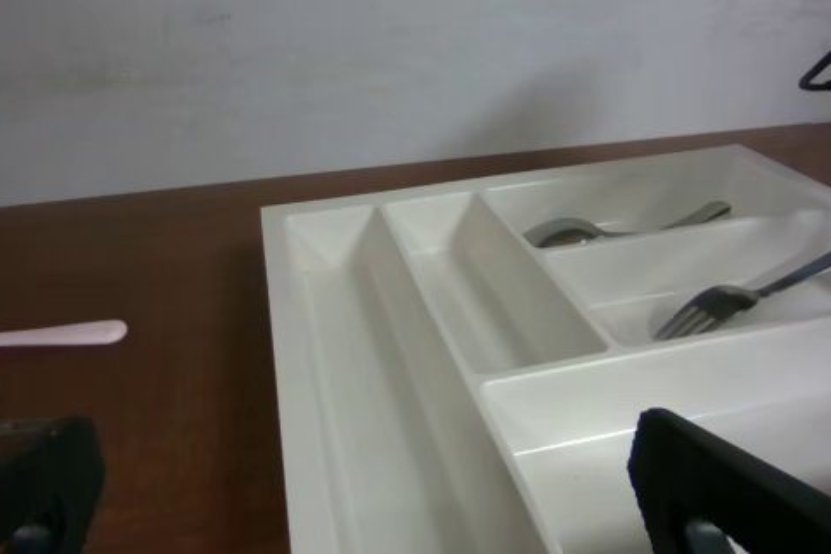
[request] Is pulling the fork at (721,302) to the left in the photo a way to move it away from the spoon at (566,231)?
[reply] no
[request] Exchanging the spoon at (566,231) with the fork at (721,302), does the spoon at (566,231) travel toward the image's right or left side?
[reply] right
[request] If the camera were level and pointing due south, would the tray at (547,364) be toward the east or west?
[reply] west
